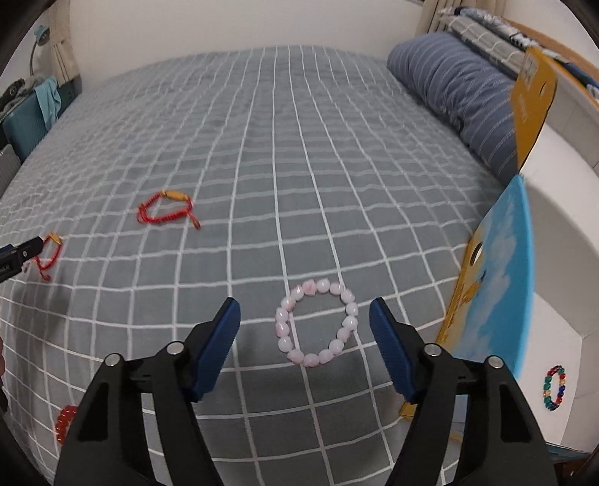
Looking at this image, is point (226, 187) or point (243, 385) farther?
point (226, 187)

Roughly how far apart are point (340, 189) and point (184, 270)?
0.20 meters

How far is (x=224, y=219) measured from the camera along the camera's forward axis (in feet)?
0.78

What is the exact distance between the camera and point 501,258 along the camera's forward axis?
0.433 ft

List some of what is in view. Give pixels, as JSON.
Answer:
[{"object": "pink bead bracelet", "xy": [318, 325]}]

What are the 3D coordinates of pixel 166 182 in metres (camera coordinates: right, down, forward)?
(-0.183, -0.082, 0.276)

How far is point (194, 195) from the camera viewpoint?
261mm

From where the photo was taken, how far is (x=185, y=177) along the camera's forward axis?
0.29 metres

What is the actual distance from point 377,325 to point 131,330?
0.639 ft

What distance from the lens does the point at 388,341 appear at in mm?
86

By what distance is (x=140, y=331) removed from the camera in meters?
0.16

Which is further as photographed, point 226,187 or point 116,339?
point 226,187

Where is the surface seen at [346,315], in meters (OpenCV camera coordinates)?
(0.038, 0.060, 0.184)

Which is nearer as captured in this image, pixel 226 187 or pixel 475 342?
pixel 475 342

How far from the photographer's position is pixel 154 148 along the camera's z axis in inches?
13.20

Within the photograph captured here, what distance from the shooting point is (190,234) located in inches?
8.73

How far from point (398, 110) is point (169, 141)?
1.824 ft

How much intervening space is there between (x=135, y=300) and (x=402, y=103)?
753 mm
